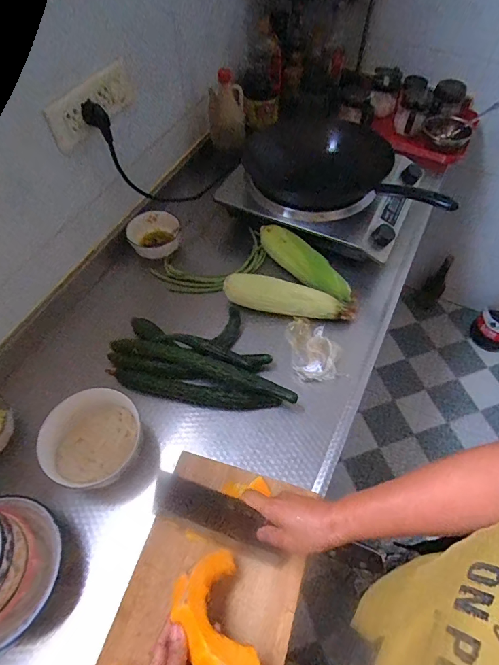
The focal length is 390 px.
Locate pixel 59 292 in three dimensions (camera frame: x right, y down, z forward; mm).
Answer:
(-366, -78, 756)

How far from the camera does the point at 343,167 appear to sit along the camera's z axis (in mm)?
1047

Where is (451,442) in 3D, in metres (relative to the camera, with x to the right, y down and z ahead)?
(0.711, 0.387, 1.382)

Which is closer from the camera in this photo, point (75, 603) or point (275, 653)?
point (275, 653)

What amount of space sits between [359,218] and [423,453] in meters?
0.957

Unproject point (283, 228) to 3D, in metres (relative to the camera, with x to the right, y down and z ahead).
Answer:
(0.070, -0.217, 0.817)

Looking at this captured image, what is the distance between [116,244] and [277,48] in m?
0.728

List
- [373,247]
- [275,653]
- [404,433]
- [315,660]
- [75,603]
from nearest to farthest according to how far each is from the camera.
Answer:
[275,653] < [75,603] < [373,247] < [315,660] < [404,433]

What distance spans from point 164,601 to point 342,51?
4.767ft

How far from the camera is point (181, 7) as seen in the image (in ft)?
2.735

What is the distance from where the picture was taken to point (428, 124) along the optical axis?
1094 mm

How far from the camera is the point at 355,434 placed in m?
1.394

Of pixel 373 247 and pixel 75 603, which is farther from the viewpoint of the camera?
pixel 373 247

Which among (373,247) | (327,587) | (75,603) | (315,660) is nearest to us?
(75,603)

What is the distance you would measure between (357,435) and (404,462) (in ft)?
0.585

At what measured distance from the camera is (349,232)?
2.611 ft

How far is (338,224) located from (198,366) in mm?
413

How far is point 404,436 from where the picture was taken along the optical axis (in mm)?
1409

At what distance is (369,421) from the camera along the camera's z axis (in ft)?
4.687

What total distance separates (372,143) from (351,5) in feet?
1.956

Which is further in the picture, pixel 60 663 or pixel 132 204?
pixel 132 204

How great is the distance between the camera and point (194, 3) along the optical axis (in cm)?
84.2

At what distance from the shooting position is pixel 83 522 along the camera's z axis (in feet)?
1.932
